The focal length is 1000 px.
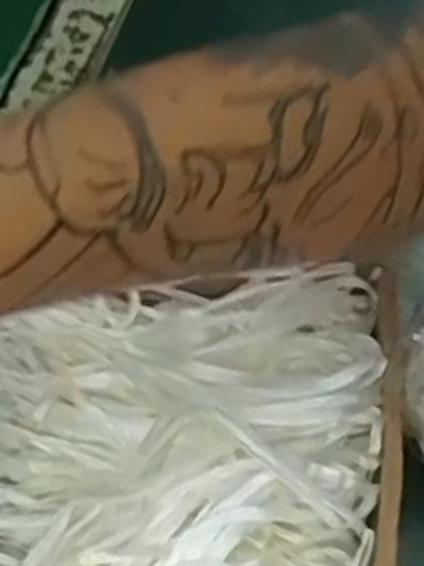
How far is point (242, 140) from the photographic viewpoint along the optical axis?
27.5 cm

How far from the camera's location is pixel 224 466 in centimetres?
36.7

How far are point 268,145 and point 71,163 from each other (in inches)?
2.23

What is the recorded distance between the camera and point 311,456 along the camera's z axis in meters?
0.377

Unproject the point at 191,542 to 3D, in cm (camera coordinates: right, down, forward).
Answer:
(-0.8, 9.5, 36.2)

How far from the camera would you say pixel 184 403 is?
37.8 cm

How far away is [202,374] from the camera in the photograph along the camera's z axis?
38.8cm

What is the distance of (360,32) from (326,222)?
0.188 feet

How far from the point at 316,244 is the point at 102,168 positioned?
0.075m

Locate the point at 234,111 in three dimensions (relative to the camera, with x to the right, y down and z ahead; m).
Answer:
(0.006, -0.047, 0.277)

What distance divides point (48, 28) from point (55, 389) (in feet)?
0.880

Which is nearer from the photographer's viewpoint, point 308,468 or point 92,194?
point 92,194

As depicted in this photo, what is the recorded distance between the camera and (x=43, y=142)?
0.257m

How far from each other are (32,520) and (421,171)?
19.6 cm

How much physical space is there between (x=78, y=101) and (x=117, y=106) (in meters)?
0.011

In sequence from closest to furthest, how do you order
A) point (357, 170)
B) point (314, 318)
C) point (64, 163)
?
point (64, 163)
point (357, 170)
point (314, 318)

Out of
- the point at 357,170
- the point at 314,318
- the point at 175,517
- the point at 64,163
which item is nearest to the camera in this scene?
the point at 64,163

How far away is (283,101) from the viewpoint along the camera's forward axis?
28.3cm

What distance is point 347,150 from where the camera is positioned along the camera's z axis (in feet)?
0.946

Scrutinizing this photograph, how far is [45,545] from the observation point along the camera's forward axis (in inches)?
14.22

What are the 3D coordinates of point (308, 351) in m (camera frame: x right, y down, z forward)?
(0.039, 0.028, 0.400)
